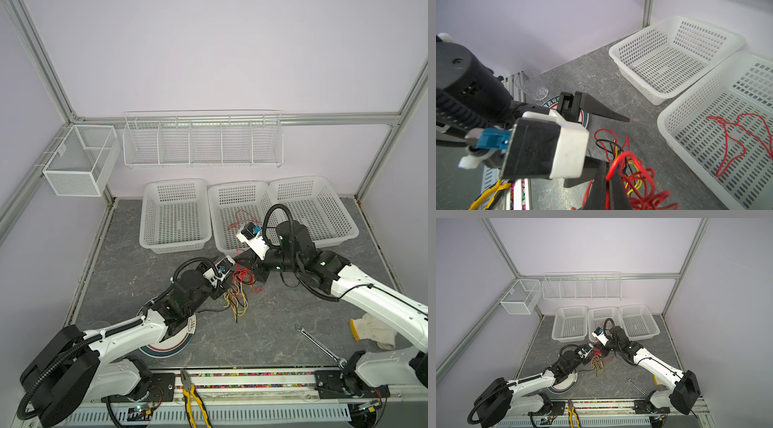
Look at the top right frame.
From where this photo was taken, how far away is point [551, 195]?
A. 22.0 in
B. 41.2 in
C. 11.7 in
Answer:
C.
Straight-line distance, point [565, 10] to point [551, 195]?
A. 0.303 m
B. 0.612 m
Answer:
B.
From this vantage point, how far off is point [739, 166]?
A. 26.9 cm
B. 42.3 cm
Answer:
A.
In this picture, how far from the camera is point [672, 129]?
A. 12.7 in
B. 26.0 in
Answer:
A.
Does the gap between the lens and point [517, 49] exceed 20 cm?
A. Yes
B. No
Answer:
A.
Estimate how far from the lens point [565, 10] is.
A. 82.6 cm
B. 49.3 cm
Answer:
B.
